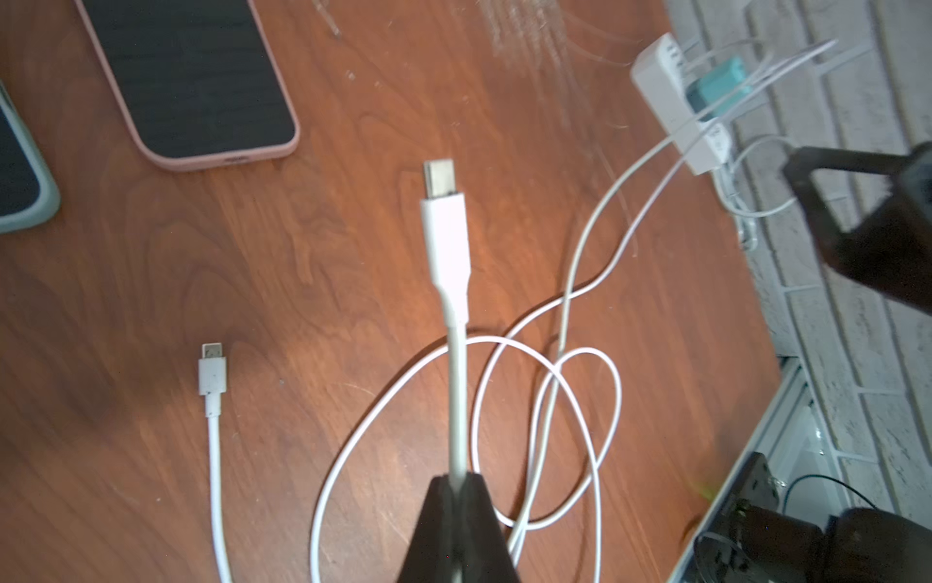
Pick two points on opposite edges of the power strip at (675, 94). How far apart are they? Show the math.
Real size: about 16.4 cm
Edges: (646, 48), (720, 166)
Apparent size = sqrt((720 - 646)^2 + (166 - 48)^2) = 139 px
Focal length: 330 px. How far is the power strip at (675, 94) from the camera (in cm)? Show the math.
Distance from the camera = focal length * real size / apparent size = 330 * 16.4 / 139 = 38.9 cm
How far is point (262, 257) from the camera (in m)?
0.178
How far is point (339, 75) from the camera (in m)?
0.211
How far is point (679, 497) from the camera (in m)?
0.335
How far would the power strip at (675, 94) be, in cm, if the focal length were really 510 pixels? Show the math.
Distance from the camera = focal length * real size / apparent size = 510 * 16.4 / 139 = 60.2 cm
